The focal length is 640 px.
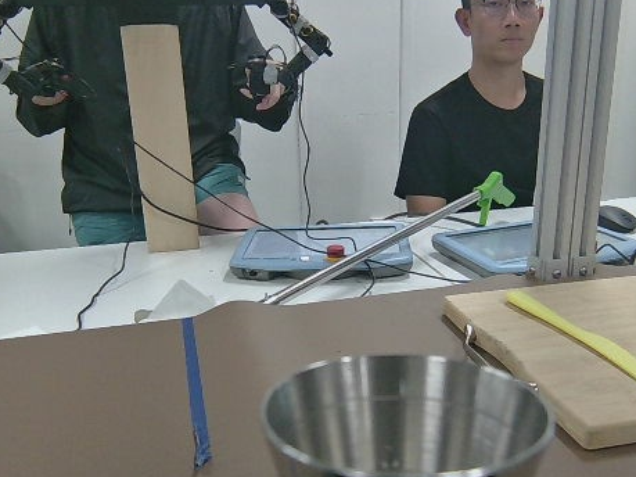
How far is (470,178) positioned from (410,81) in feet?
3.939

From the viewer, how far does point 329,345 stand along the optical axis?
1.796ft

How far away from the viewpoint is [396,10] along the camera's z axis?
2.533 meters

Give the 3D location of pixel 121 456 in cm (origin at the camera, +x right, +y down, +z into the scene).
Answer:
(-12.4, 13.8, 40.5)

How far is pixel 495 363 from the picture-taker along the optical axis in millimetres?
493

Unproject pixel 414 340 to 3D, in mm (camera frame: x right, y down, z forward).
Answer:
(84, 88, 552)

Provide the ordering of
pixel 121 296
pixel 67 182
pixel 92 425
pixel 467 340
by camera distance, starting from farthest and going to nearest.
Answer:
1. pixel 67 182
2. pixel 121 296
3. pixel 467 340
4. pixel 92 425

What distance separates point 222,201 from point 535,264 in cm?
93.0

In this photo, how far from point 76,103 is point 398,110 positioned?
1446mm

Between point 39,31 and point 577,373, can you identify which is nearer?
point 577,373

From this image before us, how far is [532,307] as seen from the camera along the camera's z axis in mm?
553

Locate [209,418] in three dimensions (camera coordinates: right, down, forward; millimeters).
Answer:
(-75, 125, 444)

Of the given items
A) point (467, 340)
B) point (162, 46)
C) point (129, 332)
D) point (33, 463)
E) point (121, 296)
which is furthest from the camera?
point (162, 46)

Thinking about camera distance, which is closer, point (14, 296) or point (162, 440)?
point (162, 440)

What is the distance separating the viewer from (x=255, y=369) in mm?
513

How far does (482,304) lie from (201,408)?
271 mm

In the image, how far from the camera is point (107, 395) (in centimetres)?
48.1

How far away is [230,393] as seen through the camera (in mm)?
477

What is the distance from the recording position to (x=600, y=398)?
41.3cm

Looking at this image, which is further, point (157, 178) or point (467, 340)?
point (157, 178)

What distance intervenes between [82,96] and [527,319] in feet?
3.844

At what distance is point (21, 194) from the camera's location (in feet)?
7.620

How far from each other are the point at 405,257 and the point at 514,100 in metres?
0.707
